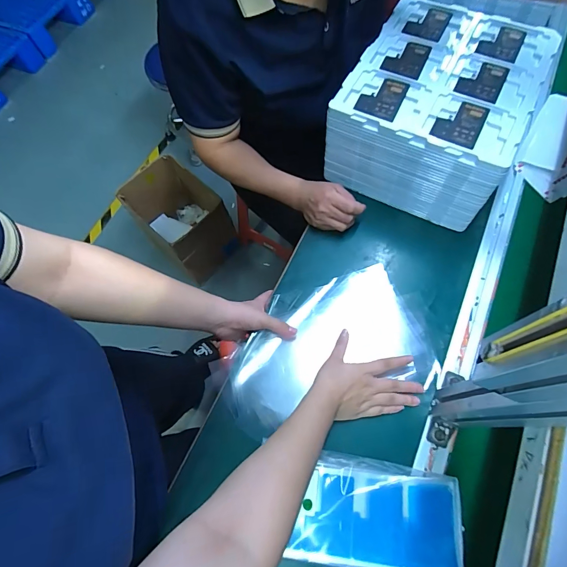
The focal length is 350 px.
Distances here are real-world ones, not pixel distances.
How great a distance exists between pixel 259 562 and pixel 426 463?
0.30 metres

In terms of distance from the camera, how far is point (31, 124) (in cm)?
176.0

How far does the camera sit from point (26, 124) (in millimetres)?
1768

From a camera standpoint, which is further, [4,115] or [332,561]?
[4,115]

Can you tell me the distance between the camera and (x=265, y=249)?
4.328 feet

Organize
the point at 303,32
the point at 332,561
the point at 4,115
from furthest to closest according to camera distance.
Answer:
1. the point at 4,115
2. the point at 303,32
3. the point at 332,561

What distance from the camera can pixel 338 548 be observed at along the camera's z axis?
429 millimetres

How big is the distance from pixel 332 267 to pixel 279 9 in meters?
0.40

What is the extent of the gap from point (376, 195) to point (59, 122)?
1.84 metres

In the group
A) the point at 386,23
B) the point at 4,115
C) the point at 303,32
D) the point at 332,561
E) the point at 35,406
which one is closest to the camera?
the point at 35,406

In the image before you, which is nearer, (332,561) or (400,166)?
(332,561)

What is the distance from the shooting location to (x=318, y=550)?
43.1 centimetres

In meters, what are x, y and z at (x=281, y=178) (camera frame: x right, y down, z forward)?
(-0.003, -0.193, 0.636)

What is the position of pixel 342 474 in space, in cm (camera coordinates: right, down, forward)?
(7.8, 25.0, 45.8)

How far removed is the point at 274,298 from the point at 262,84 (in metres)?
0.36

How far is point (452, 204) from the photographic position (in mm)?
576

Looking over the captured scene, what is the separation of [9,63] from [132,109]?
2.366 feet

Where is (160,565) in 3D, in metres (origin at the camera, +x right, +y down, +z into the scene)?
(-0.086, 0.199, 0.252)

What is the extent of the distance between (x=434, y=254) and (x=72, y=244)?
537 millimetres

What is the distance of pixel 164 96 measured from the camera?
5.352ft

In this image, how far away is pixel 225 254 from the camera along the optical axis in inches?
52.43

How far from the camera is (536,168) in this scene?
0.64m

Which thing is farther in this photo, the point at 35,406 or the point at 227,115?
the point at 227,115
